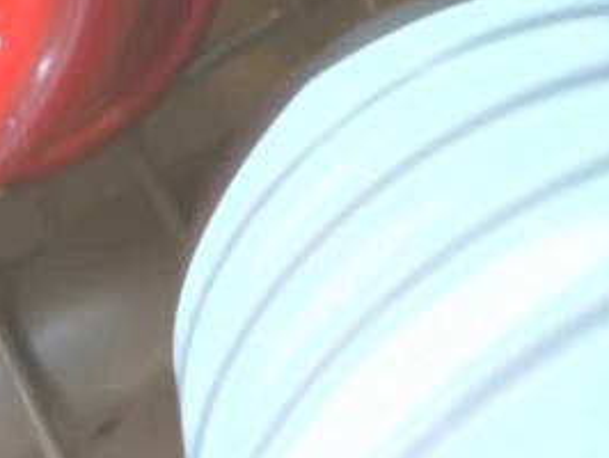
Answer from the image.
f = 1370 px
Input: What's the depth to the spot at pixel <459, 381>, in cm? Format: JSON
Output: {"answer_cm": 9.5}
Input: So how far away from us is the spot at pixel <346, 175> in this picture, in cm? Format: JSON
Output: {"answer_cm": 11.6}
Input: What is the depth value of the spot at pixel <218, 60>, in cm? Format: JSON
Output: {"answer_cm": 21.1}
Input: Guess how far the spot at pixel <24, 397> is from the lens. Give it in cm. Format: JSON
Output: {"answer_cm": 20.7}
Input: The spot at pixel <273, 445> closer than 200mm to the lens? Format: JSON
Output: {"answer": true}
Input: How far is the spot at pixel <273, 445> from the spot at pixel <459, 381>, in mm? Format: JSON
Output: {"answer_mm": 17}
